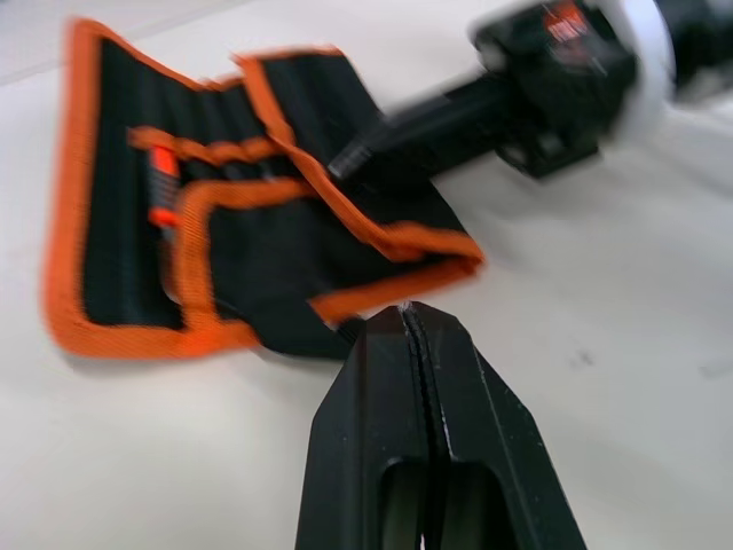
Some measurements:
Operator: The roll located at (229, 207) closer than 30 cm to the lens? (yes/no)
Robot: Yes.
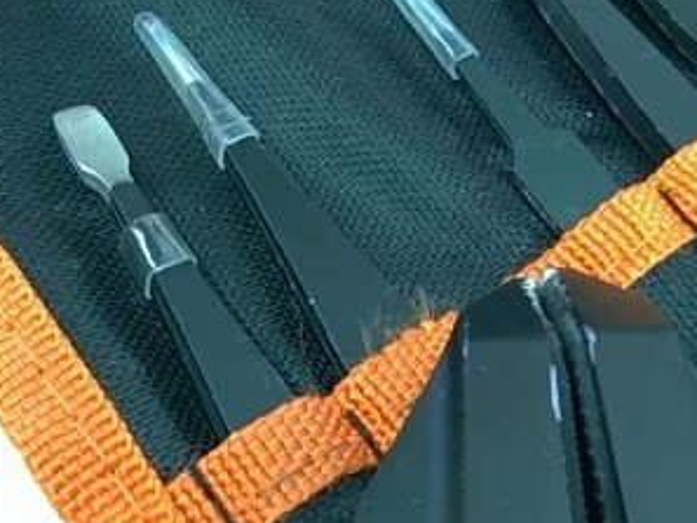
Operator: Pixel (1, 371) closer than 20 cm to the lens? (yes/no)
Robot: Yes.
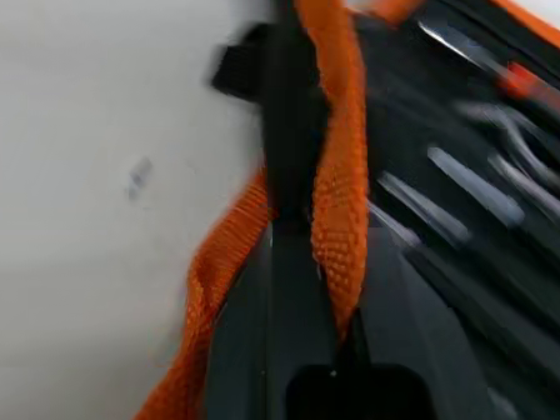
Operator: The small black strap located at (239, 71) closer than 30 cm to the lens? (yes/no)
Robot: Yes.
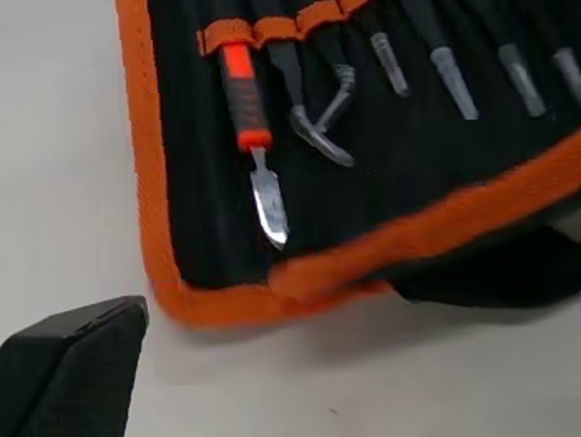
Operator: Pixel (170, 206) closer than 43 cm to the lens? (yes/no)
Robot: Yes.
